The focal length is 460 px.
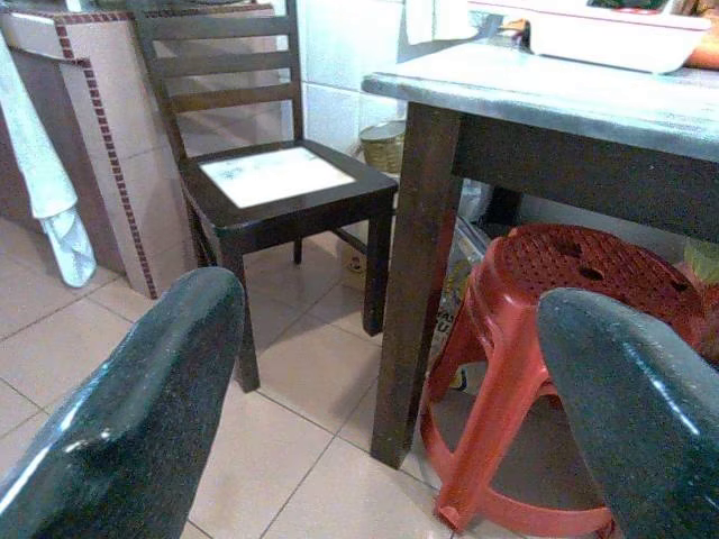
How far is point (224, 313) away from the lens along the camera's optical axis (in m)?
0.09

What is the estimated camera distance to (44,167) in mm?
1074

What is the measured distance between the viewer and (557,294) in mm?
100

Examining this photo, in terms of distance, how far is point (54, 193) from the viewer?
1099mm

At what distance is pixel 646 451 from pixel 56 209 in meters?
1.32

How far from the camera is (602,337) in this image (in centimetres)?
8.1

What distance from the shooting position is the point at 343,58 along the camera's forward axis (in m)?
1.23

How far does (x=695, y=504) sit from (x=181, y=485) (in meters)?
0.07

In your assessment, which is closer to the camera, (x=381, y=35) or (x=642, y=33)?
(x=642, y=33)

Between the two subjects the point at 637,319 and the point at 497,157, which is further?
the point at 497,157

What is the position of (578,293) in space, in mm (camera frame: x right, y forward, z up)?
(45, 97, -6)

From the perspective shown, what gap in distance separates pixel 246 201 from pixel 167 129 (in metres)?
0.30

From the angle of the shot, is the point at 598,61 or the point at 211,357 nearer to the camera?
the point at 211,357

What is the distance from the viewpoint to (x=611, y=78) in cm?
50.9

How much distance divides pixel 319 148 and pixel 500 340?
67.8 cm

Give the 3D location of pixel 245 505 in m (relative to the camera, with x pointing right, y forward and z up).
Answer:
(-0.216, 0.815, -0.430)

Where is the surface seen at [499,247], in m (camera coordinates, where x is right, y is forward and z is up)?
(0.203, 0.695, 0.029)

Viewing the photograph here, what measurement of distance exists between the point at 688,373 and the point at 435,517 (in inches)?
34.32

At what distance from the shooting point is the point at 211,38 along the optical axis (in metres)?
0.99

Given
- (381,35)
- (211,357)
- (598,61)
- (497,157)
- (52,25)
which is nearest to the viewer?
(211,357)

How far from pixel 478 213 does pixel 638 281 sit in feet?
1.50

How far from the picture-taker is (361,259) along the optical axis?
4.226ft

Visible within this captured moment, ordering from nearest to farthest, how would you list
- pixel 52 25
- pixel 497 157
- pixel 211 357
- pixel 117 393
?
pixel 117 393 < pixel 211 357 < pixel 497 157 < pixel 52 25
